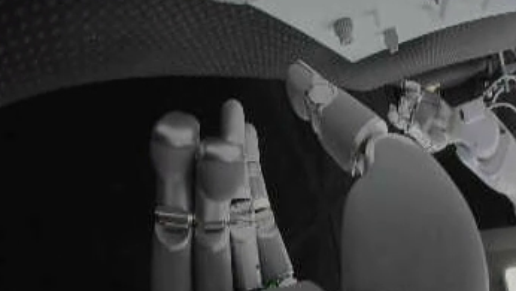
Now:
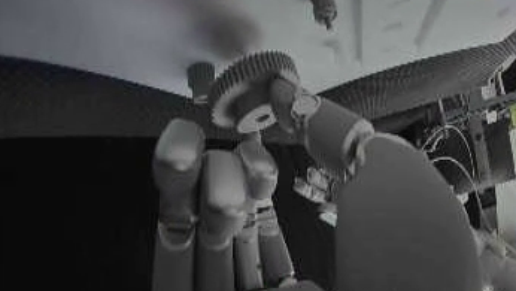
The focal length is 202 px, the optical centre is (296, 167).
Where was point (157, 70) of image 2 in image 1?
[317, 20]
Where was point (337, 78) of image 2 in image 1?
[422, 31]
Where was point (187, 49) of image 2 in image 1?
[343, 8]
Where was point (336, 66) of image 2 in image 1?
[424, 22]
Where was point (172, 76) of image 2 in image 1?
[323, 26]
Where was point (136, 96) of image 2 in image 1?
[286, 39]
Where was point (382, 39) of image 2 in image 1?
[459, 5]
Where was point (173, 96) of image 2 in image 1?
[310, 41]
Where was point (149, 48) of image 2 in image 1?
[324, 5]
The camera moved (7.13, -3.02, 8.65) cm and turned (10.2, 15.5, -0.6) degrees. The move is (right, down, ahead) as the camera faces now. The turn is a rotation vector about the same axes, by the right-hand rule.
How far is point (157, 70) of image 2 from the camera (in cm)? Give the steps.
Match in image 1: (317, 20)
Lens distortion: too large to triangulate
Depth by eye: about 12.0 cm
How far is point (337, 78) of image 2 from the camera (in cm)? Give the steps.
Match in image 1: (422, 31)
Lens distortion: too large to triangulate
Depth by eye: about 24.1 cm
